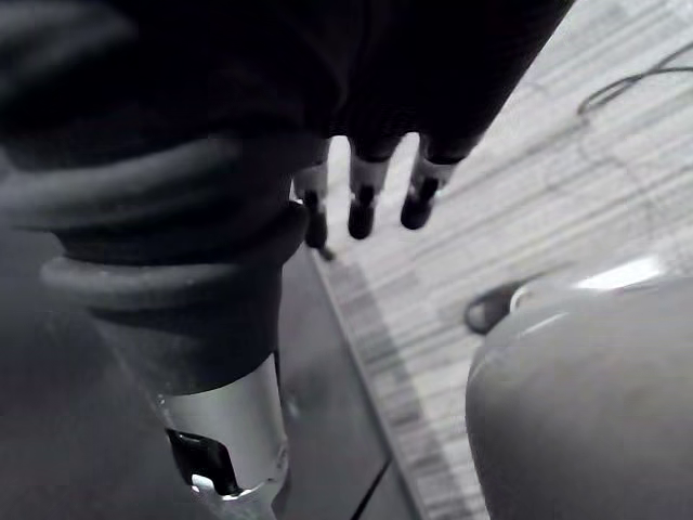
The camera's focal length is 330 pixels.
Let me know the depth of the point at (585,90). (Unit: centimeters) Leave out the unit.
51.5

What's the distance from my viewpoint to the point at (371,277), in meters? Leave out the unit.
0.614

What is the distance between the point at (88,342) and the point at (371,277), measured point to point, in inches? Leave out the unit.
20.2

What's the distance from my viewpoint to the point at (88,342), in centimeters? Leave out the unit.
12.9

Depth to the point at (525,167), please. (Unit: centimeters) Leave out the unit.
53.5

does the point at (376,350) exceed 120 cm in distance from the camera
No.

